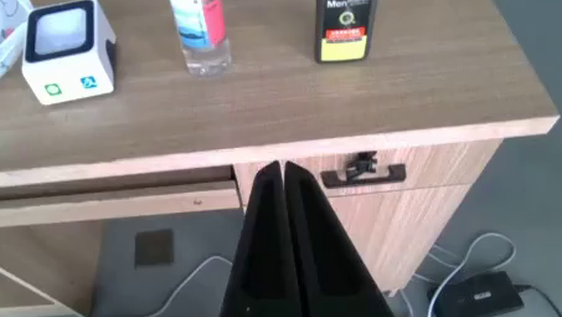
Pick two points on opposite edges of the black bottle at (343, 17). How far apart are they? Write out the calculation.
Physical size: about 6.3 cm
Endpoints: (316, 17), (373, 19)
Size in the image = sqrt((373 - 316)^2 + (19 - 17)^2) = 57 px
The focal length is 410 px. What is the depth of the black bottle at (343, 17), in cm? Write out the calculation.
Depth = focal length * physical size / size in the image = 410 * 6.3 / 57 = 45.3 cm
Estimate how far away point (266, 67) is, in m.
0.514
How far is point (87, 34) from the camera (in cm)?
49.3
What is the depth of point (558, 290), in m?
1.075
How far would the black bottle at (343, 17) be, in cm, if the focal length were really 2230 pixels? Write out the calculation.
Depth = focal length * physical size / size in the image = 2230 * 6.3 / 57 = 246.5 cm
